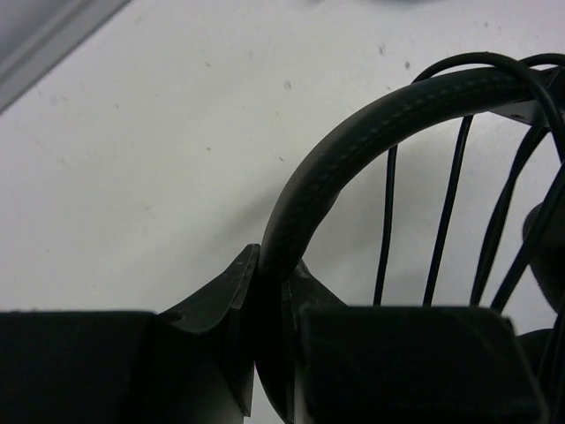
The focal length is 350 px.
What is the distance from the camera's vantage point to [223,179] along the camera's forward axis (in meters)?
0.344

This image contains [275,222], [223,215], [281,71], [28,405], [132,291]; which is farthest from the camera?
[132,291]

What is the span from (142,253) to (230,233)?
0.334ft

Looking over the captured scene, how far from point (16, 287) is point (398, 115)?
47.5cm

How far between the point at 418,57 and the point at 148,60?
258mm

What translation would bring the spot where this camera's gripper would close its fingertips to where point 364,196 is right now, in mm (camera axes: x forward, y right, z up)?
(174, 80, 35)

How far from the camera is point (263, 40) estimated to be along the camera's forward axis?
12.69 inches

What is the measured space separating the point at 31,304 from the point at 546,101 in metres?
0.498

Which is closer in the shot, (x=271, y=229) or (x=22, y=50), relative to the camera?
(x=271, y=229)

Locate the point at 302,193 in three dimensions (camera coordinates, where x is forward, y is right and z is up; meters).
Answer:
(0.101, 0.005, 0.007)

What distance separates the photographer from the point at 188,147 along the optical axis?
346mm

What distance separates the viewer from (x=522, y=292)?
1.016ft

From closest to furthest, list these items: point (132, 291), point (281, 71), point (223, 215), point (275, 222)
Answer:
1. point (275, 222)
2. point (281, 71)
3. point (223, 215)
4. point (132, 291)

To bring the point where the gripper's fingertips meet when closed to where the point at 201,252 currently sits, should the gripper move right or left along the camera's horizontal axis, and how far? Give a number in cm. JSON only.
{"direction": "left", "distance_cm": 8.0}

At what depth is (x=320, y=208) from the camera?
100 mm

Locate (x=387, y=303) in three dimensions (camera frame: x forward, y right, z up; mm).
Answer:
(331, 99, -84)

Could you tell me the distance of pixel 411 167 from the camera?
314mm

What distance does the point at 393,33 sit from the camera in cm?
30.3

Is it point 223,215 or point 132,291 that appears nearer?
point 223,215

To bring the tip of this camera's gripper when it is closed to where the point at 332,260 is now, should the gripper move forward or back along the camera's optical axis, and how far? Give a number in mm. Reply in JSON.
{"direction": "forward", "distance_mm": 186}

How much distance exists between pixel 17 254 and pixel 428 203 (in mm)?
452

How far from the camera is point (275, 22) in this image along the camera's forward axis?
0.319 metres

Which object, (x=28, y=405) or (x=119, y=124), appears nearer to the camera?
(x=28, y=405)

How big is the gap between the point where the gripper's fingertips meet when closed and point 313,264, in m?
0.195

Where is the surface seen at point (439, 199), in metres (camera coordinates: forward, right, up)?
(0.313, 0.141, 0.016)

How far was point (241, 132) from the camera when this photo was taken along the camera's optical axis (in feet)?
1.102

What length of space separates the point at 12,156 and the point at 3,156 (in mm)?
12
